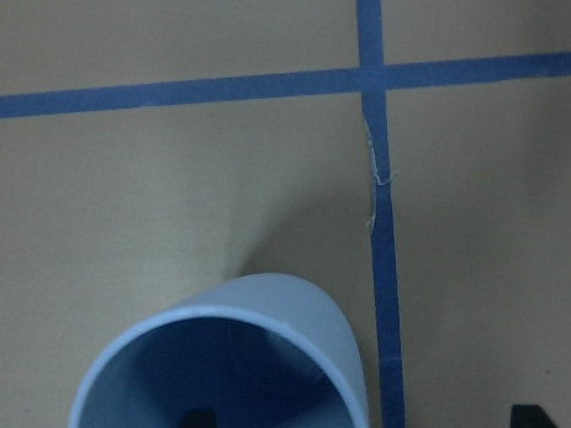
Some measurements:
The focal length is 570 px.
Q: Give a pixel on the cup, and its distance along the optical axis in inches.
A: column 228, row 407, 8.9 inches
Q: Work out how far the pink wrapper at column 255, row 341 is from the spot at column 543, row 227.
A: Not in frame
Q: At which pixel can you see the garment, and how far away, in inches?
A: Not in the image
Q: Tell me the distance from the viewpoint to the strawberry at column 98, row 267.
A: Not in frame
Q: Could you estimate how far the spot at column 21, row 15 is from the camera?
A: 9.9 inches
Q: How far does the spot at column 339, row 278 lie from the point of view of this shot?
A: 9.5 inches
